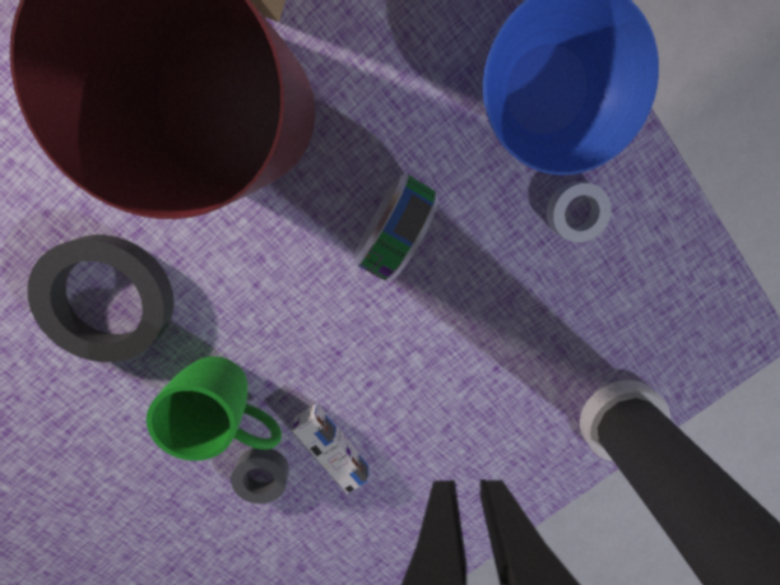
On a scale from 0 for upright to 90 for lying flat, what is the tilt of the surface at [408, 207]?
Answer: 57°
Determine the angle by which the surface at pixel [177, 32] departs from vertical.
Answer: 2°
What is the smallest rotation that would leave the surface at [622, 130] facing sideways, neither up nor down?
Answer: 18°
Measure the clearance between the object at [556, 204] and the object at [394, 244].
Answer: 109 mm
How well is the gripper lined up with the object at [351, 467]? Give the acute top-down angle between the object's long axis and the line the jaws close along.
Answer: 58°
